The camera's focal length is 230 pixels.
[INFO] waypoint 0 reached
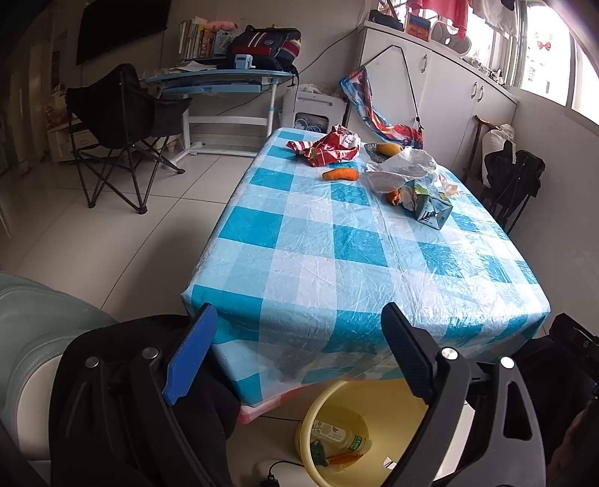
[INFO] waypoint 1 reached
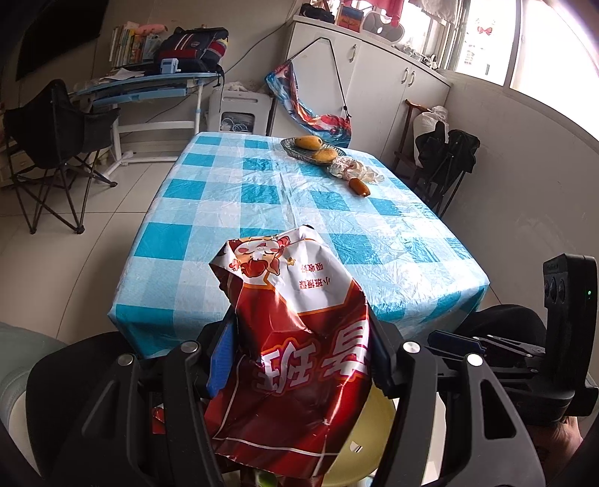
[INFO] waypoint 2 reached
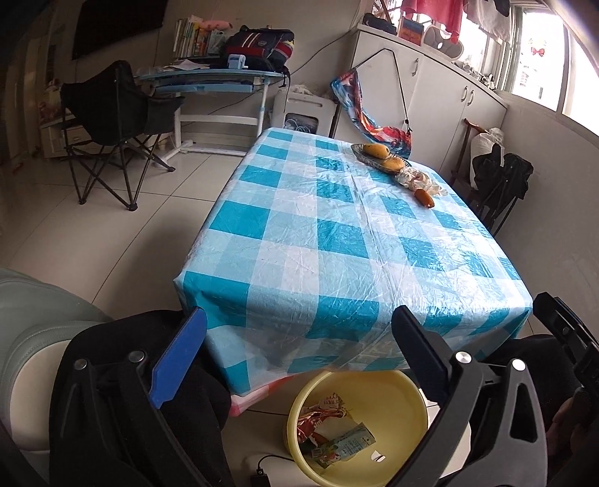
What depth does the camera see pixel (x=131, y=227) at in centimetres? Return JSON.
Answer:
{"estimate_cm": 78.2}
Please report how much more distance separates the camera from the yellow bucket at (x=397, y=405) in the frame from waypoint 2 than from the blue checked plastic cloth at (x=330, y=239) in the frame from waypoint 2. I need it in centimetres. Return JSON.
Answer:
{"estimate_cm": 7.2}
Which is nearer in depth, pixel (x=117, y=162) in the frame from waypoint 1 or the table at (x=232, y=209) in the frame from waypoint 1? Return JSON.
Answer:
{"estimate": "table at (x=232, y=209) in the frame from waypoint 1"}
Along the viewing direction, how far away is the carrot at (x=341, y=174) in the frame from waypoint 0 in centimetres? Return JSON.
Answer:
{"estimate_cm": 33.8}
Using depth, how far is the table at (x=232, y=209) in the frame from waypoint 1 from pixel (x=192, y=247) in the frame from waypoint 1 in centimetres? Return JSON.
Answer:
{"estimate_cm": 8.3}
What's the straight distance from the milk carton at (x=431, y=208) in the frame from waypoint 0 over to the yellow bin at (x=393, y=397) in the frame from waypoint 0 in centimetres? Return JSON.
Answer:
{"estimate_cm": 33.1}
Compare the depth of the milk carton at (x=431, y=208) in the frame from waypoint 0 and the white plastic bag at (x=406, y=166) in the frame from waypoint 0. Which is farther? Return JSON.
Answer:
{"estimate": "white plastic bag"}
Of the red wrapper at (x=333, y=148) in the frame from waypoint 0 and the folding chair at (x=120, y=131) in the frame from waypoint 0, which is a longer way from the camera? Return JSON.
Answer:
{"estimate": "folding chair"}
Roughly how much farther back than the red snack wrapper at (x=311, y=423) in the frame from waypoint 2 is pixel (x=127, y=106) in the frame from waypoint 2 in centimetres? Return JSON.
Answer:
{"estimate_cm": 24.7}
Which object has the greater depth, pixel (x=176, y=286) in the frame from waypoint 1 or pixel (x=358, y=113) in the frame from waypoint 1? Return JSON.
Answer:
{"estimate": "pixel (x=358, y=113) in the frame from waypoint 1"}
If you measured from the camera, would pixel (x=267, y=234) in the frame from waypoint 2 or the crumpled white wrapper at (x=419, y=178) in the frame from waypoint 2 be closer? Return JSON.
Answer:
{"estimate": "pixel (x=267, y=234) in the frame from waypoint 2"}
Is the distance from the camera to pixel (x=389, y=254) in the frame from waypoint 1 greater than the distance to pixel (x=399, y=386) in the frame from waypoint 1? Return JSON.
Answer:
{"estimate": true}
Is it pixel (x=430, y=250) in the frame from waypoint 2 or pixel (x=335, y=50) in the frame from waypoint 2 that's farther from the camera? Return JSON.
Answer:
{"estimate": "pixel (x=335, y=50) in the frame from waypoint 2"}
